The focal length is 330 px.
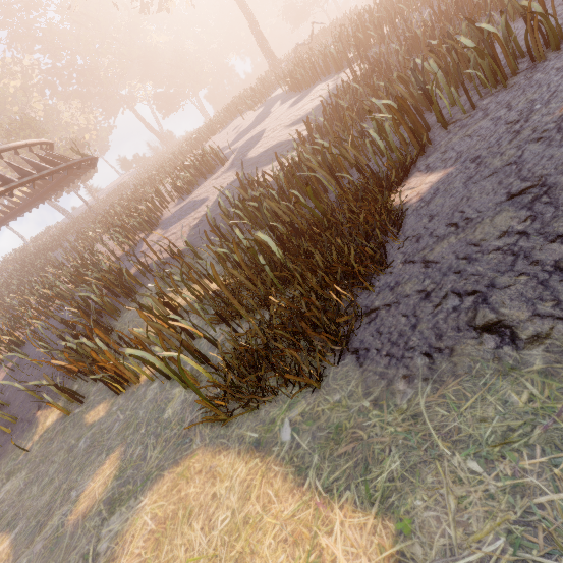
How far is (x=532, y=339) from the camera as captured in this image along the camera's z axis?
1999 millimetres

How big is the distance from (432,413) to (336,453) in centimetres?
70

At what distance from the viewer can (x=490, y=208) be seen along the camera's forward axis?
10.6 ft

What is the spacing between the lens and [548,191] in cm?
288

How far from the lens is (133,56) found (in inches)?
2258

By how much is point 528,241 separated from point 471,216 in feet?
2.70

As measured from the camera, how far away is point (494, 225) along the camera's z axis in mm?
3011

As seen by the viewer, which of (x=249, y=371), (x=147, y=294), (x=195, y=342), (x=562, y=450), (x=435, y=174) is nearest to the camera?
(x=562, y=450)

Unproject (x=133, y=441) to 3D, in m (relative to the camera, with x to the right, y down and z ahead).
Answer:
(-2.06, 2.23, 4.51)

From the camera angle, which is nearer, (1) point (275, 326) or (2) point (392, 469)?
(2) point (392, 469)

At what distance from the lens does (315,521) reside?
2.01 m

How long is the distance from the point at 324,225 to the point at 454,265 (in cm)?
261

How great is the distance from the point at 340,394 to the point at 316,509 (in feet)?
2.74

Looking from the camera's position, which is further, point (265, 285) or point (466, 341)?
point (265, 285)

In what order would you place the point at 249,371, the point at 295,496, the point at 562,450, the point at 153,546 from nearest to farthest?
the point at 562,450 < the point at 295,496 < the point at 153,546 < the point at 249,371

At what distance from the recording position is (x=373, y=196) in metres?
4.86

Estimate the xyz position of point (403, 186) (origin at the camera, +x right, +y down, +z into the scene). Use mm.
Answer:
(1740, -1356, 4693)

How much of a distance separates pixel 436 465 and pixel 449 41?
288 inches

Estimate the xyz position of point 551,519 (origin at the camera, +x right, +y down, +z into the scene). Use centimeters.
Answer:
(111, 99, 138)

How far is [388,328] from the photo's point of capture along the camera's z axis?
2.90m

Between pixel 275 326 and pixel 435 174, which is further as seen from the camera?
pixel 435 174

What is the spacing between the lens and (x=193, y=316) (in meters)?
7.04

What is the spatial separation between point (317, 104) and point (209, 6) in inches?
2886
